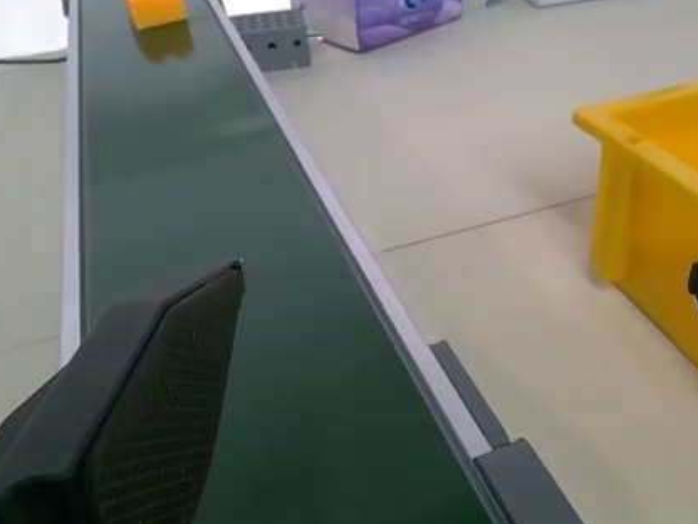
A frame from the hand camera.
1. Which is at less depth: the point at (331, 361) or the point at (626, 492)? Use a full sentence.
The nearer to the camera, of the point at (331, 361) and the point at (626, 492), is the point at (331, 361).
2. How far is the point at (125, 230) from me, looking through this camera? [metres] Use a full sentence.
The estimated depth of the point at (125, 230) from the camera is 0.220 m.
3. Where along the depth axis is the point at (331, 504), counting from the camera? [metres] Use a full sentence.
The distance from the camera to the point at (331, 504) is 0.134 m.
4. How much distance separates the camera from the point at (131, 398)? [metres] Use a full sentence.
Judging by eye, the point at (131, 398) is 0.068 m from the camera.
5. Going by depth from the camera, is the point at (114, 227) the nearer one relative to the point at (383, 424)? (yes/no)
no
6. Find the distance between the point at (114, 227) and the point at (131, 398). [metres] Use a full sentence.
Measured point to point, the point at (114, 227) and the point at (131, 398) are 0.166 m apart.
